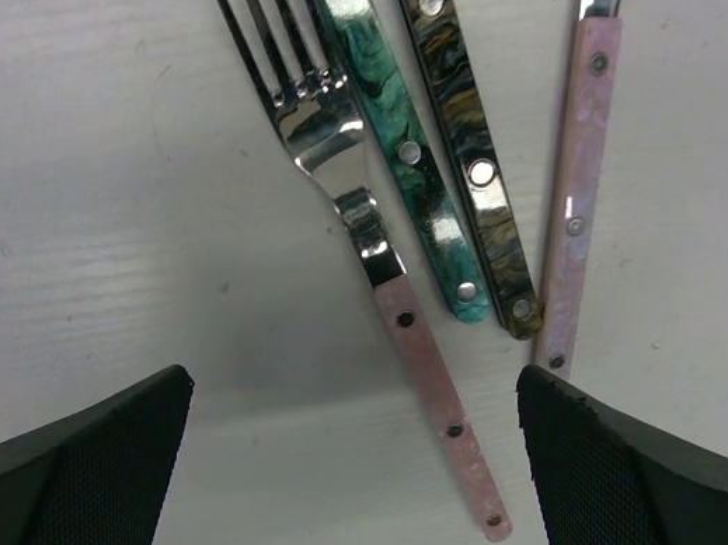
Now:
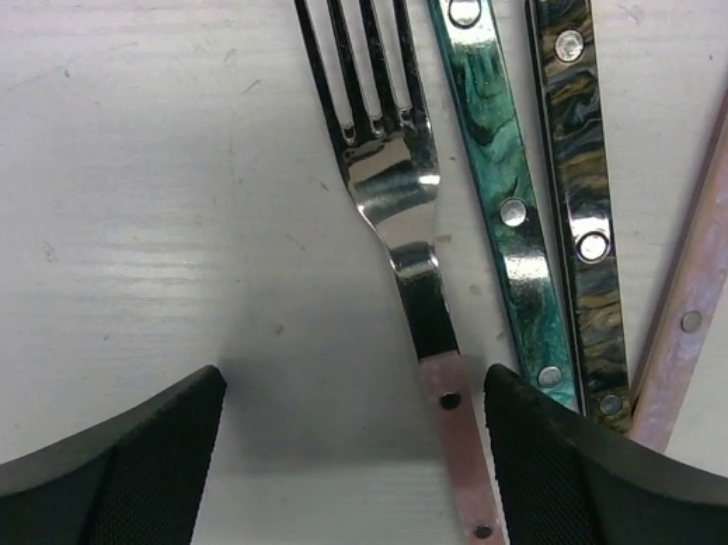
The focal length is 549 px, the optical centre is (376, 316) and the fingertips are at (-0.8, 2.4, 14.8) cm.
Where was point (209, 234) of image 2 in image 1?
[148, 211]
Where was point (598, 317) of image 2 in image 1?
[497, 233]
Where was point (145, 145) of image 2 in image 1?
[75, 137]
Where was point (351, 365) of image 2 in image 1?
[302, 306]
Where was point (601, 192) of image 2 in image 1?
[480, 125]
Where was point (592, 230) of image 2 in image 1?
[479, 159]
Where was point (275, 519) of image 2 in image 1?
[250, 460]
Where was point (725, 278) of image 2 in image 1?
[597, 184]
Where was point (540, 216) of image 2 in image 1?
[433, 152]
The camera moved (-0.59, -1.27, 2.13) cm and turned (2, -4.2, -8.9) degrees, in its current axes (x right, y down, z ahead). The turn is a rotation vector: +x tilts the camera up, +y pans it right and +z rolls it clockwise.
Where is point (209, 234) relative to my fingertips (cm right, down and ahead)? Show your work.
Same point in image 1: (148, 211)
Lens distortion: small
Corrected for the turn = (148, 211) rotated by (-2, 4.2, 8.9) degrees = (212, 203)
Parallax in y = 203 - 234 = -31 px
Pixels from centre = 203 - 316 = -113 px
Depth = (focal length * move down - pixels from centre * move ahead) / parallax = (549 * (-1.27) - (-113) * 2.13) / (-31) = (-697.23 - (-240.69)) / (-31) = -456.54 / (-31) = 14.7 cm
Right of the camera = (x - centre x) * depth / focal length = (209 - 376) * 14.7 / 549 = -4.5 cm
Down from the camera = (y - centre y) * depth / focal length = (234 - 316) * 14.7 / 549 = -2.2 cm
From the fingertips = (right, down, depth) - fingertips = (-4.5, -2.2, 14.7) - (-0.8, 2.4, 14.8) = (-3.7, -4.6, -0.1) cm
Would closing now pinch that exact spot? no
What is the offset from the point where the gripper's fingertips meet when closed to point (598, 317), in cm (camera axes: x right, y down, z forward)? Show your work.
Same point in image 1: (497, 233)
Lens distortion: small
Corrected for the turn = (497, 233) rotated by (-2, 4.2, 8.9) degrees = (549, 274)
Parallax in x = 549 - 598 = -49 px
Pixels from centre = 549 - 376 = 173 px
Depth = (focal length * move right - pixels from centre * move ahead) / parallax = (549 * (-0.59) - 173 * 2.13) / (-49) = (-323.91 - 368.49) / (-49) = -692.4 / (-49) = 14.1 cm
Right of the camera = (x - centre x) * depth / focal length = (598 - 376) * 14.1 / 549 = 5.7 cm
Down from the camera = (y - centre y) * depth / focal length = (317 - 316) * 14.1 / 549 = 0.0 cm
From the fingertips = (right, down, depth) - fingertips = (5.7, 0.0, 14.1) - (-0.8, 2.4, 14.8) = (6.5, -2.4, -0.7) cm
Would closing now pinch that exact spot? no
